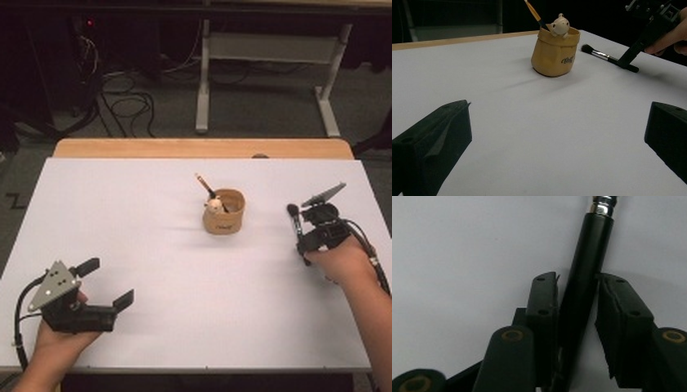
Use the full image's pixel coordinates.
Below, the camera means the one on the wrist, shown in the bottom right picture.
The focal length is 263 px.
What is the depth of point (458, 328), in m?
0.113
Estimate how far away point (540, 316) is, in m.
0.069
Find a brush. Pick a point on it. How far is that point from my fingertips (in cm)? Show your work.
Where the fingertips would meet: at (576, 299), depth: about 11.2 cm
Brush: at (583, 297), depth: about 9.1 cm
Ahead = object depth - fingertip depth = 9.1 - 11.2 = -2.1 cm
Right of the fingertips: about 0.1 cm
Down from the fingertips: about -0.2 cm
Distance = sqrt(ahead^2 + right^2 + down^2) = sqrt((-2.1)^2 + 0.1^2 + (-0.2)^2) = 2.1 cm
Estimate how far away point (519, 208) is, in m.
0.112
